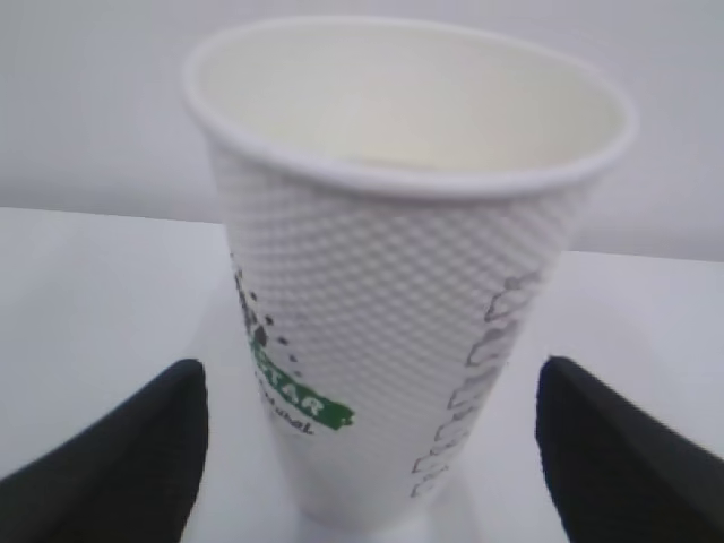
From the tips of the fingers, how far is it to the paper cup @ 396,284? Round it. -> approximately 5 cm
